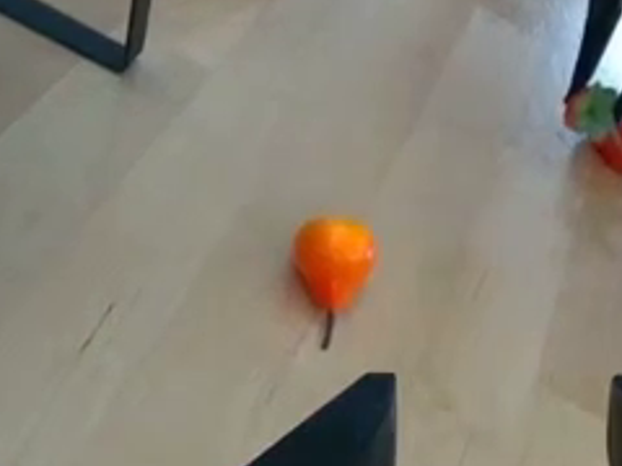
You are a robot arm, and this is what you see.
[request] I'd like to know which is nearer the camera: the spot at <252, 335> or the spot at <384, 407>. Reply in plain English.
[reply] The spot at <384, 407> is the nearer one.
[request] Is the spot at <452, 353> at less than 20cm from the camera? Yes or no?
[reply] no
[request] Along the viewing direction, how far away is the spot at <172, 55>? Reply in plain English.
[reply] About 39.4cm.
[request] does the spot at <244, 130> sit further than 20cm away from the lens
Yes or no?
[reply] yes
